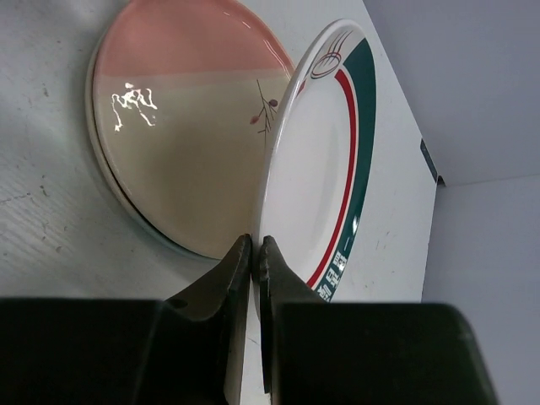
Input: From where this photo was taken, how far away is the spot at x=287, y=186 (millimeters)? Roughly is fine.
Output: Its depth is about 189 millimeters.
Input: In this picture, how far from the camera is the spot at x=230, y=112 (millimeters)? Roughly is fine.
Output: Depth: 266 millimeters.
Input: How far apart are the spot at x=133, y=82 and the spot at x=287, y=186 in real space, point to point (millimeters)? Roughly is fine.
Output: My estimate is 118 millimeters.
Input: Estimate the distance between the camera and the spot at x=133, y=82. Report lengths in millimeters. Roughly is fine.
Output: Roughly 207 millimeters from the viewpoint.
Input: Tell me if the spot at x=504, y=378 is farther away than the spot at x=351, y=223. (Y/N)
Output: Y
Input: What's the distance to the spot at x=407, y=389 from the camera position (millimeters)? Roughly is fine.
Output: Depth: 28 millimeters.
